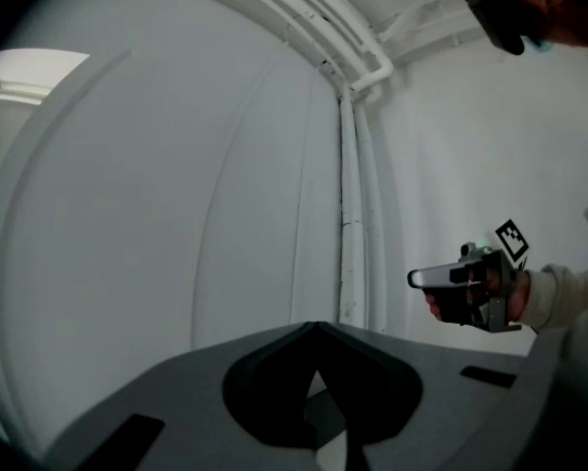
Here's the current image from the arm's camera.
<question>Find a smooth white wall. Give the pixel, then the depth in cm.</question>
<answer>184,190, 33.5 centimeters</answer>
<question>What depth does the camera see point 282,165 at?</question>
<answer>About 53.7 centimeters</answer>
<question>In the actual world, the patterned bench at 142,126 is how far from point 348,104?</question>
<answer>Not in this picture</answer>
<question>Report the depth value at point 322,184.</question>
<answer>About 65.8 centimeters</answer>
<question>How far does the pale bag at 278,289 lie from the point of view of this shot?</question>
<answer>No pale bag in this image</answer>
